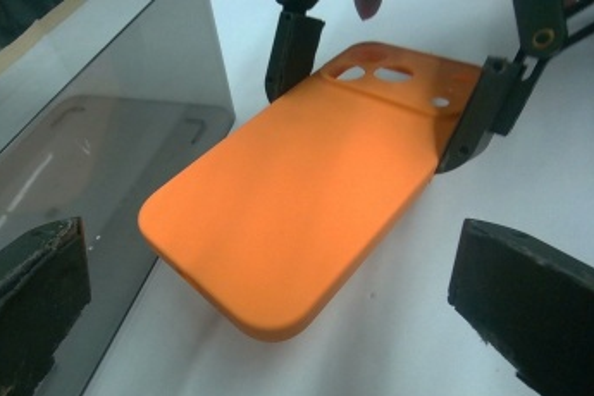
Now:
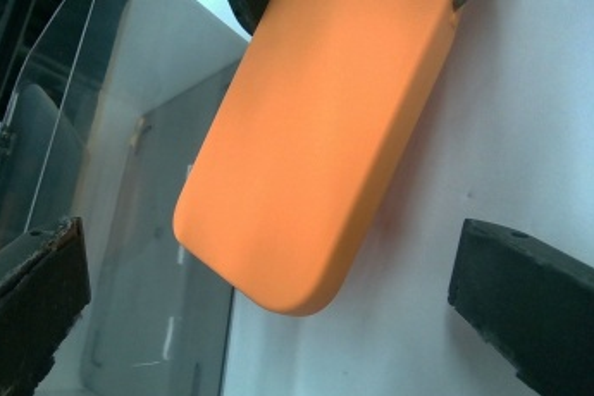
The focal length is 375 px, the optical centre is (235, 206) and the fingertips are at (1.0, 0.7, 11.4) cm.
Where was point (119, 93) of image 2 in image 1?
[63, 47]
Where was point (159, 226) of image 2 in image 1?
[55, 206]
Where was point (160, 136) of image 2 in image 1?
[93, 123]
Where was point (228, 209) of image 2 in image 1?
[218, 222]
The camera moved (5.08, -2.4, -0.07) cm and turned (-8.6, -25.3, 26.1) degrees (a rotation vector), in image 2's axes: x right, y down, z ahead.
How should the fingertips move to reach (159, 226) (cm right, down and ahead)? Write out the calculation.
Match in image 1: (55, 206)
Lens distortion: small
With the camera's turn undone = (55, 206) rotated by (8.6, 25.3, -26.1) degrees = (232, 190)
Shift in x = 232 − 159 = 73 px
Pixels from centre = 232 − 235 = -3 px
Depth = (focal length × move right − pixels from centre × move ahead) ÷ shift = (375 × 5.08 − (-3) × (-0.07)) ÷ 73 = (1905 − 0.21) ÷ 73 = 1904.79 ÷ 73 = 26.1 cm
Right of the camera = (x − centre x) × depth ÷ focal length = (159 − 235) × 26.1 ÷ 375 = -5.3 cm
Down from the camera = (y − centre y) × depth ÷ focal length = (226 − 206) × 26.1 ÷ 375 = 1.4 cm
Offset = (right, down, depth) − fingertips = (-5.3, 1.4, 26.1) − (1.0, 0.7, 11.4) = (-6.3, 0.7, 14.7) cm
Between the fingers? no
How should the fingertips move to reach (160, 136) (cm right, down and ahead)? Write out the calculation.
Match in image 1: (93, 123)
Lens distortion: small
With the camera's turn undone = (93, 123) rotated by (8.6, 25.3, -26.1) degrees = (225, 105)
Shift in x = 225 − 160 = 65 px
Pixels from centre = 225 − 235 = -10 px
Depth = (focal length × move right − pixels from centre × move ahead) ÷ shift = (375 × 5.08 − (-10) × (-0.07)) ÷ 65 = (1905 − 0.7) ÷ 65 = 1904.3 ÷ 65 = 29.3 cm
Right of the camera = (x − centre x) × depth ÷ focal length = (160 − 235) × 29.3 ÷ 375 = -5.9 cm
Down from the camera = (y − centre y) × depth ÷ focal length = (136 − 206) × 29.3 ÷ 375 = -5.5 cm
Offset = (right, down, depth) − fingertips = (-5.9, -5.5, 29.3) − (1.0, 0.7, 11.4) = (-6.9, -6.2, 17.9) cm
Between the fingers? no
